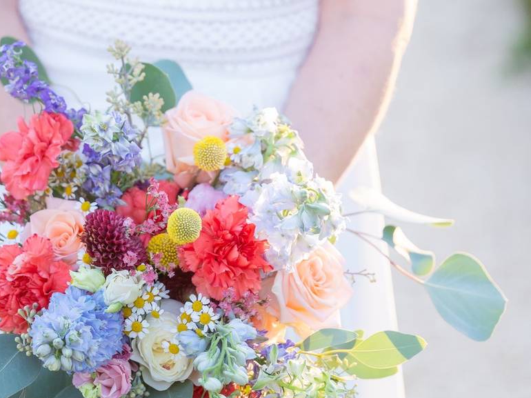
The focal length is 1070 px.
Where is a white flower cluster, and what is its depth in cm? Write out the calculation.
Pixel: (281, 188)
Endpoints: (247, 118), (309, 250)
Span in pixels = √((309 − 247)² + (250 − 118)²) = 146 px
Physical span ≈ 9.8 cm
Depth = focal length × physical span / span in pixels = 1070 × 9.8 / 146 = 71.8 cm
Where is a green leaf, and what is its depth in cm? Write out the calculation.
Pixel: (392, 209)
Endpoints: (350, 192), (449, 225)
Span in pixels = √((449 − 350)² + (225 − 192)²) = 104 px
Physical span ≈ 8.3 cm
Depth = focal length × physical span / span in pixels = 1070 × 8.3 / 104 = 85.4 cm
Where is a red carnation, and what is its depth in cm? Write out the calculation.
Pixel: (225, 252)
Endpoints: (220, 299), (232, 196)
Span in pixels = √((232 − 220)² + (299 − 196)²) = 104 px
Physical span ≈ 7.0 cm
Depth = focal length × physical span / span in pixels = 1070 × 7.0 / 104 = 72.0 cm
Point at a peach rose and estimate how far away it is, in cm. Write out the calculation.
Pixel: (190, 132)
Endpoints: (176, 182), (206, 96)
Span in pixels = √((206 − 176)² + (182 − 96)²) = 91 px
Physical span ≈ 6.9 cm
Depth = focal length × physical span / span in pixels = 1070 × 6.9 / 91 = 81.1 cm
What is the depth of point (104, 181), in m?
0.77
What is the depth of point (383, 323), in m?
1.03
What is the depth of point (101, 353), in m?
0.70
